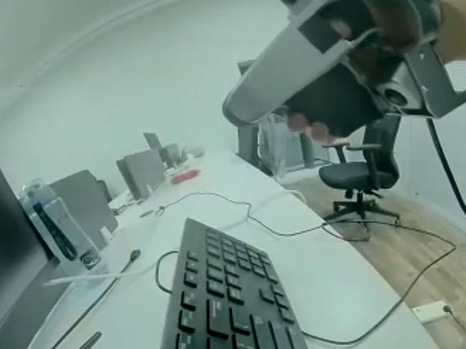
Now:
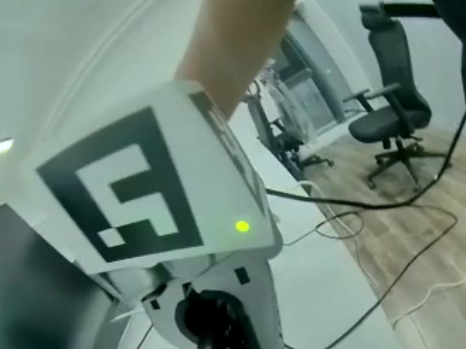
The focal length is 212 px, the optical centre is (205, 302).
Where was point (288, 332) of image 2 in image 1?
[307, 320]
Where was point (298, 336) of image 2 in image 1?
[320, 325]
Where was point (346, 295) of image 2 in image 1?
[367, 290]
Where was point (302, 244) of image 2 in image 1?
[307, 237]
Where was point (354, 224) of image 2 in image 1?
hidden
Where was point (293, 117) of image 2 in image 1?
[272, 147]
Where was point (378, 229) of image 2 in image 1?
hidden
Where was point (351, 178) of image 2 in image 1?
hidden
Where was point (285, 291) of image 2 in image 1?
[294, 278]
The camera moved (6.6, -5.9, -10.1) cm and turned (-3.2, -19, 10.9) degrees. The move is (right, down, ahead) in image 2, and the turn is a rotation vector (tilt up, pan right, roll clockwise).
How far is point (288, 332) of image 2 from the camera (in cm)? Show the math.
Match in image 1: (307, 320)
Lens distortion: too large to triangulate
Estimated depth ~ 27.2 cm
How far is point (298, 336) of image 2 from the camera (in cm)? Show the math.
Match in image 1: (320, 325)
Lens distortion: too large to triangulate
Estimated depth ~ 26.0 cm
